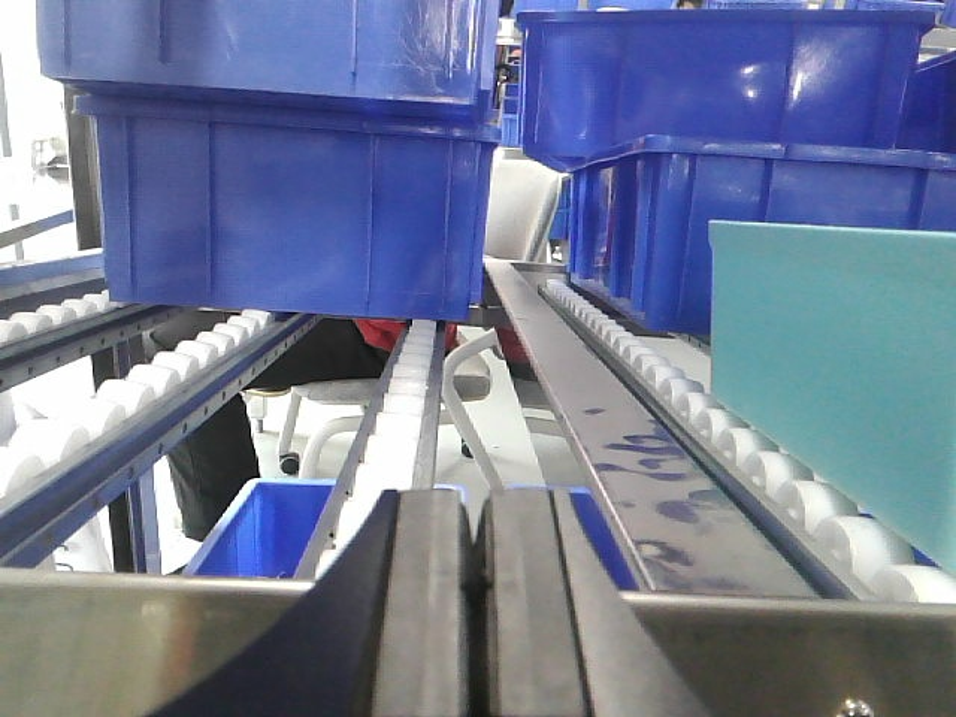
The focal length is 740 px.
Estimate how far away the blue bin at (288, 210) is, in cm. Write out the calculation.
True size ≈ 31.9 cm
Opposite edges: (102, 198), (483, 223)
Apparent size = √((483 − 102)² + (223 − 198)²) = 382 px
Depth = focal length × true size ÷ apparent size = 740 × 31.9 ÷ 382 = 61.8 cm
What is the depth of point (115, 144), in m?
0.601
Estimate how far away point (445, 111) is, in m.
0.595
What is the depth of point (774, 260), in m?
0.369
